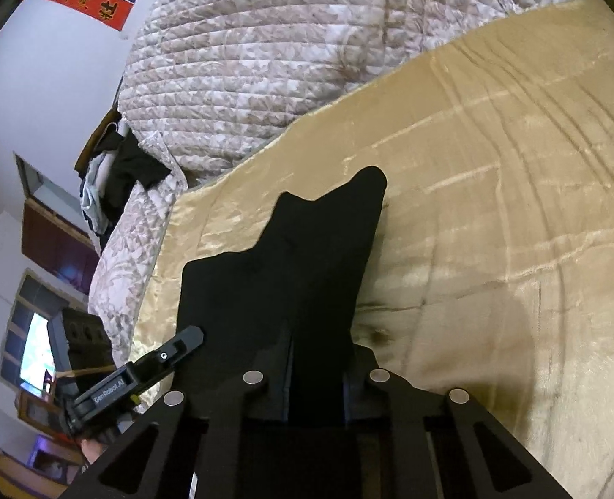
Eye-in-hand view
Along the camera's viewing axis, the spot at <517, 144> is 105 millimeters out.
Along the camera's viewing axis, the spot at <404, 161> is 171 millimeters out.
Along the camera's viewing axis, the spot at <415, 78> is 219 millimeters out.
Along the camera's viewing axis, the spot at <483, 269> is 95 millimeters out.
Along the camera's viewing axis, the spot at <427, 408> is 61 millimeters out.
